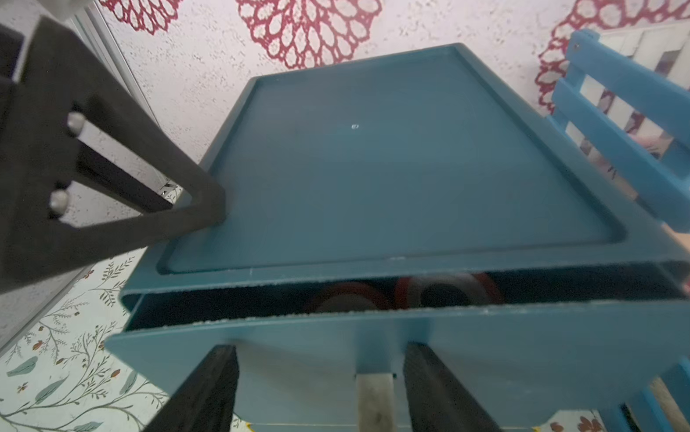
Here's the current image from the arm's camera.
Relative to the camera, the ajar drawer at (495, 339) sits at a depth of 3.7 in.
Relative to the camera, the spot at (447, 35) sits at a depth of 13.9 in.
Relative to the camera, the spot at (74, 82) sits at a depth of 2.8 in.
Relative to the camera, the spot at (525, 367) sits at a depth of 4.2 in.
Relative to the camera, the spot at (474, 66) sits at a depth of 7.9 in.
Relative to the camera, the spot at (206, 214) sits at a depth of 4.8 in.
